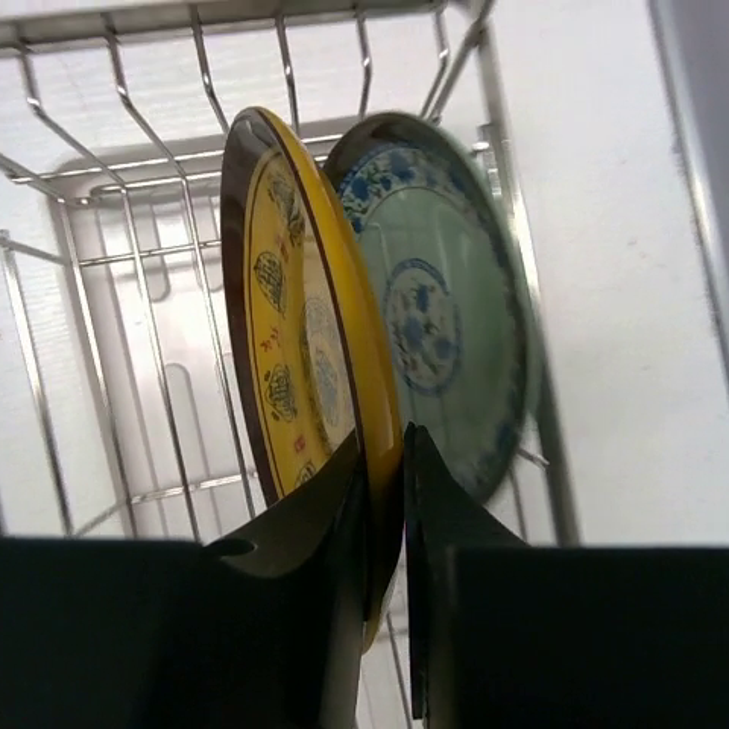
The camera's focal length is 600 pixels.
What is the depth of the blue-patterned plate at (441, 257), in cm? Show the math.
Physical span ≈ 12.7 cm
Edge pixels: (391, 114), (503, 478)
Span in pixels = √((503 - 391)² + (478 - 114)²) = 381 px
Distance = focal length · physical span / span in pixels = 600 · 12.7 / 381 = 20.0 cm
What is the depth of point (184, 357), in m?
0.298
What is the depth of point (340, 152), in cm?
23.0
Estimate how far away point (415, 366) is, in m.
0.239
